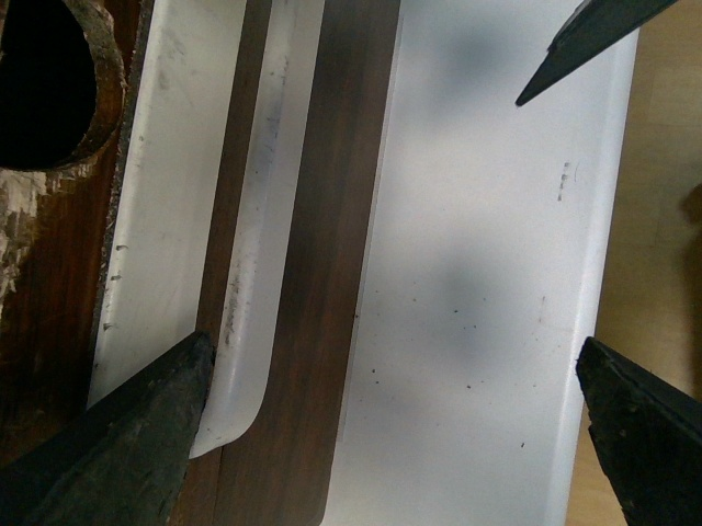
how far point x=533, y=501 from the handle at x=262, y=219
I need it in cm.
Close to 21 cm.
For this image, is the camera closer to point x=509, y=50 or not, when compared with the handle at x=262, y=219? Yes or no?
no
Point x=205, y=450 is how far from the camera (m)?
It's 0.10 m away.
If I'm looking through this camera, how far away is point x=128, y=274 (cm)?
Close to 10 cm.
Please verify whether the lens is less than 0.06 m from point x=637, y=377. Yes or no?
no
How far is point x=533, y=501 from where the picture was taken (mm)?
That's 223 mm.
